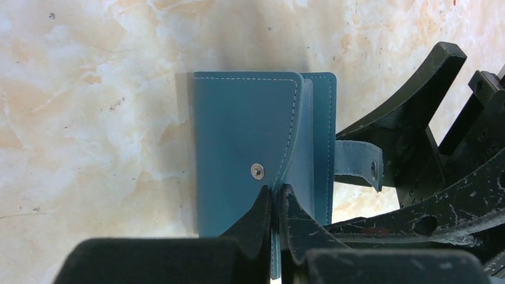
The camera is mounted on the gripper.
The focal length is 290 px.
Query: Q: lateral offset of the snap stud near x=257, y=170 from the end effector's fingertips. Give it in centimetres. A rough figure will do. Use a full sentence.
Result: The lateral offset of the snap stud near x=257, y=170 from the gripper fingertips is 1 centimetre left.
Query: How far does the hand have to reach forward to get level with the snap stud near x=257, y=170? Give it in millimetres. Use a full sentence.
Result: The gripper's remaining advance to be level with the snap stud near x=257, y=170 is 7 millimetres.
